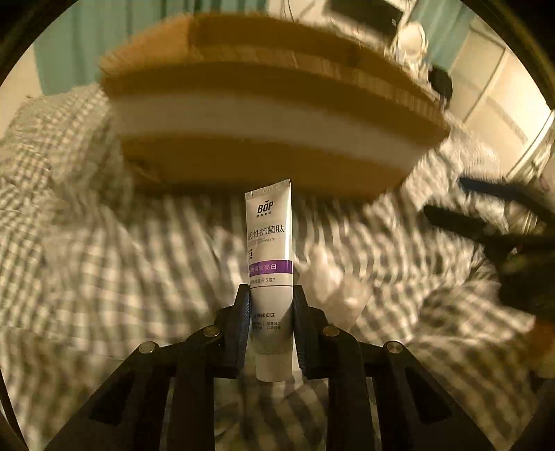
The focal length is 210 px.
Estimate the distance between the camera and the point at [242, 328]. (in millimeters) 78 millimeters
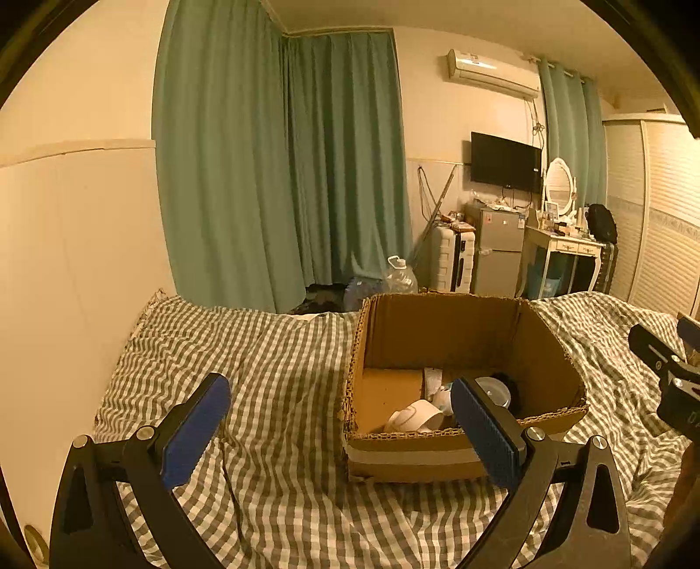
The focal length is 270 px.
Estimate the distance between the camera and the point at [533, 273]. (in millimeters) 1912 millimeters
